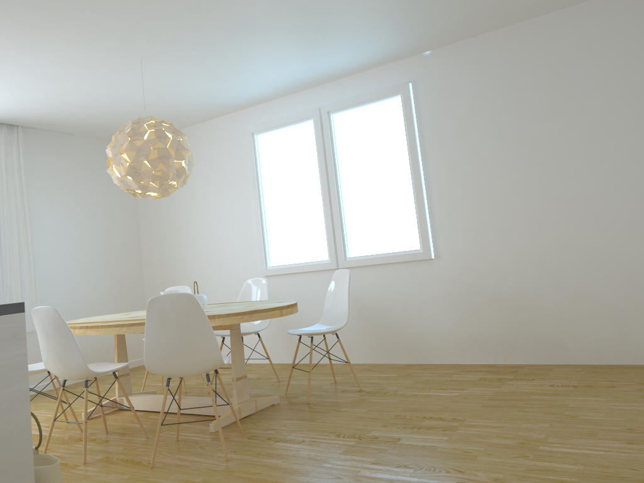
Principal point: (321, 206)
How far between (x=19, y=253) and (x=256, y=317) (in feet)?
11.0

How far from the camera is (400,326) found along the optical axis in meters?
4.97

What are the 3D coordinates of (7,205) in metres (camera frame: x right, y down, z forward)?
(-3.10, -0.01, 5.50)

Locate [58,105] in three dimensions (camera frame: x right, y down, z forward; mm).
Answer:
(-2475, -944, 5235)

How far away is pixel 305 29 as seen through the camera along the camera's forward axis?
13.6ft

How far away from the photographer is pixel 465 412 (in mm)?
3288

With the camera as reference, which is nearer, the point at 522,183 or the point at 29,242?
the point at 522,183

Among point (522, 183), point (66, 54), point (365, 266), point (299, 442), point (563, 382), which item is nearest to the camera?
point (299, 442)

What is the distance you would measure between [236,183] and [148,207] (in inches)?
56.6

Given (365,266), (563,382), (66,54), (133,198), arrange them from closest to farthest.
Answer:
(563,382)
(66,54)
(365,266)
(133,198)

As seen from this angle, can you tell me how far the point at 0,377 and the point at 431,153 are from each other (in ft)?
12.1

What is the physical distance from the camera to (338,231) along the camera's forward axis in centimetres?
529

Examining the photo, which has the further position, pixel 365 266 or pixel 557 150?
pixel 365 266

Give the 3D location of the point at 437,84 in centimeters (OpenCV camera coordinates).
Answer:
(100, -106, 484)

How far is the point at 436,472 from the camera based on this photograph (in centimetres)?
245

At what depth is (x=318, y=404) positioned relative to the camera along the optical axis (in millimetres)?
3876

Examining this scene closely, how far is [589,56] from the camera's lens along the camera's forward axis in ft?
13.7

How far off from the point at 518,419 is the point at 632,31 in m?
2.88

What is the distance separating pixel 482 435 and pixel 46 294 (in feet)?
15.4

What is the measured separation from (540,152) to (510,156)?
227 mm

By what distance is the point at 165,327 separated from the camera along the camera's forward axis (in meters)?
2.96

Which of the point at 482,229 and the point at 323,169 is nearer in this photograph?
the point at 482,229

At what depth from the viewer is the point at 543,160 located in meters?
4.35
